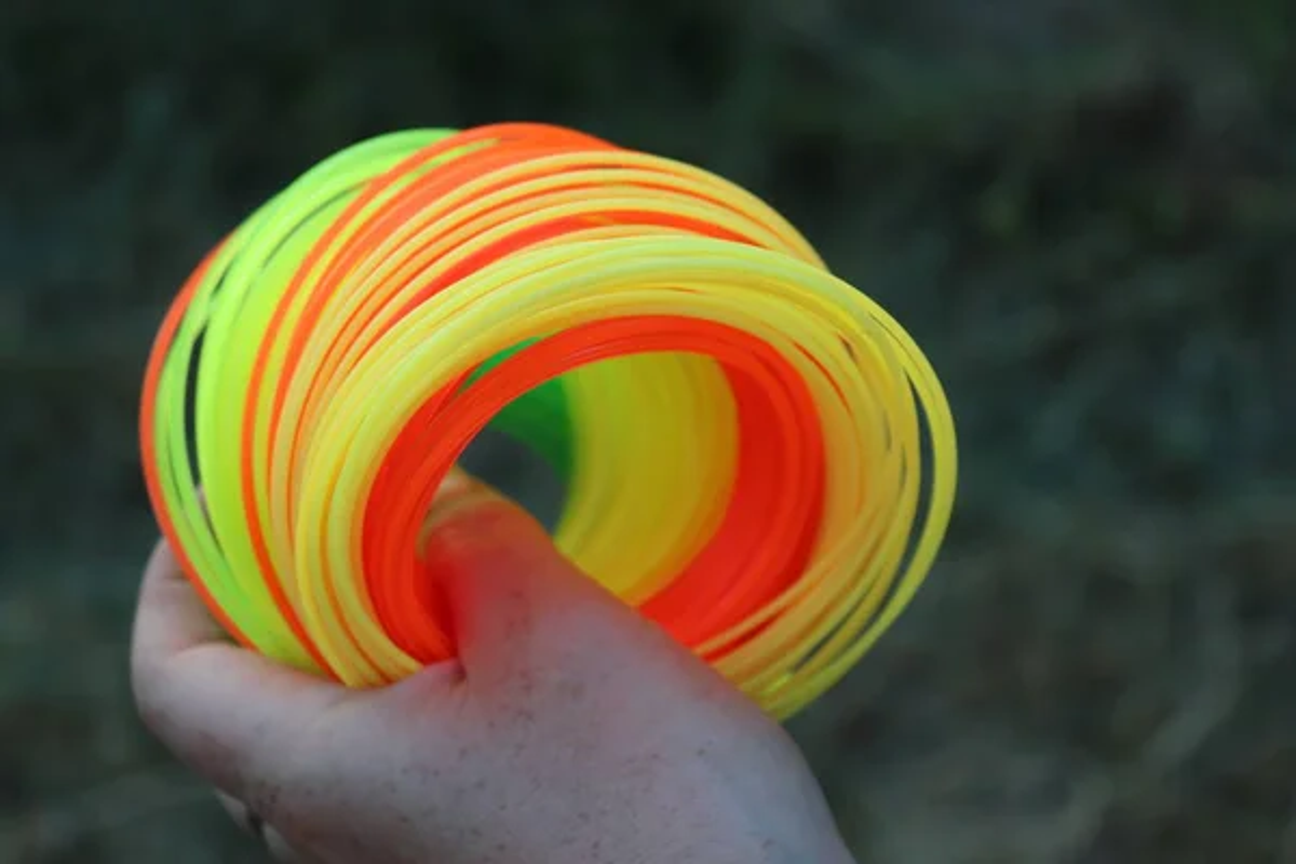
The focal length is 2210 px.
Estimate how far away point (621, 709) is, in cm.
30.3
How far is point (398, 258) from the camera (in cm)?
31.0
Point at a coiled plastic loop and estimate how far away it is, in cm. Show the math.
Location: (575, 363)
Edges: (154, 363), (951, 454)
Apparent span = √((951 − 154)² + (454 − 363)²) = 802 px
True span ≈ 12.0 cm
Depth = focal length × true span ÷ apparent span = 2210 × 12.0 ÷ 802 = 33.1 cm
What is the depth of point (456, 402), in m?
0.31
